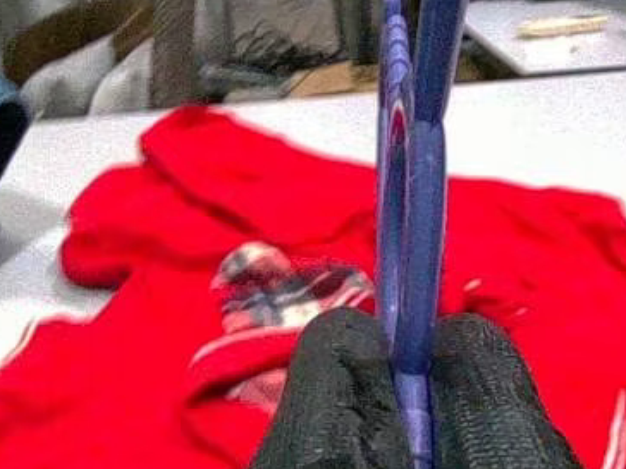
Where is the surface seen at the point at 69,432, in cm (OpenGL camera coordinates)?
(-10.6, -8.6, -30.2)

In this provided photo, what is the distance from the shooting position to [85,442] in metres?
0.294

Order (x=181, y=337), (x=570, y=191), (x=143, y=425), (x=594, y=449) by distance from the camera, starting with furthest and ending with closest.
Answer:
(x=570, y=191) → (x=181, y=337) → (x=143, y=425) → (x=594, y=449)

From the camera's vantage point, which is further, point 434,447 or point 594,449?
point 594,449

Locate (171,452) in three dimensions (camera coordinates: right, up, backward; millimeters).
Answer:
(-57, -87, -275)

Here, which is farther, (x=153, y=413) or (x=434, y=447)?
(x=153, y=413)

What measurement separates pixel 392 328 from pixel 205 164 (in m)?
0.494

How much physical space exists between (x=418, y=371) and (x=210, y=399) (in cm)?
22.1

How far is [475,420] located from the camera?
0.220 feet

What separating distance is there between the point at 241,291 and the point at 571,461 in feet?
1.127

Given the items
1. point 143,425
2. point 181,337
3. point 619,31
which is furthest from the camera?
point 619,31

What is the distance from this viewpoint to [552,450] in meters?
0.063

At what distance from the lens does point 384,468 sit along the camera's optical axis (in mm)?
62

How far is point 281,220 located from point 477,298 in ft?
0.593

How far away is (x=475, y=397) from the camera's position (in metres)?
0.070

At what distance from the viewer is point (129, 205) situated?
20.52 inches

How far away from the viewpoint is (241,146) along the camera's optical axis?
609mm

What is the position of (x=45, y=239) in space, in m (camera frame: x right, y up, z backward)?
(-0.194, -0.005, -0.517)

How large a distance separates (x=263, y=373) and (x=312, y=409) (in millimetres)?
236

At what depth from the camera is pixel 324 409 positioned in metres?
0.067

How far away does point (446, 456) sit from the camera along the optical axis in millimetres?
66

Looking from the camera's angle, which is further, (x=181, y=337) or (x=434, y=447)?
(x=181, y=337)
